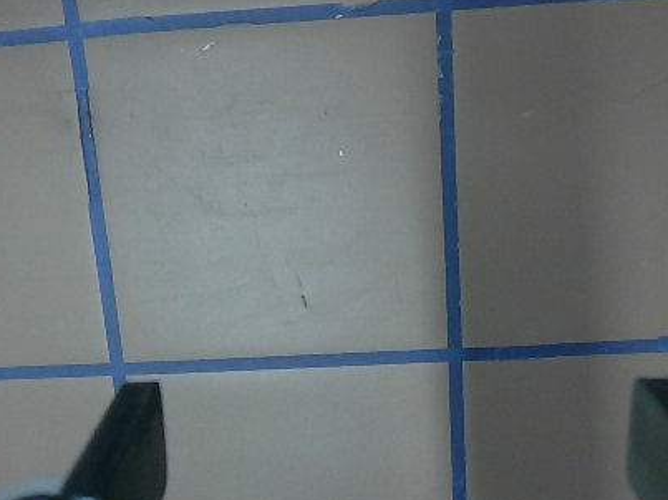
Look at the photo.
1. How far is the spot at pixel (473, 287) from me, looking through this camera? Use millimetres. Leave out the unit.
530
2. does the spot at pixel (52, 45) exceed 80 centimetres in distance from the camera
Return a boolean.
false
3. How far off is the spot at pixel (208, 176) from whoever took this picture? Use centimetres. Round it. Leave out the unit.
52
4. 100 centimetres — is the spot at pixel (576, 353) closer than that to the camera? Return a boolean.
true
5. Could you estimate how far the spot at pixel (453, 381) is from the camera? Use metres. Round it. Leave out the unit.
0.55
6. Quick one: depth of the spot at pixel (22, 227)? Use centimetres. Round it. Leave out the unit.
54
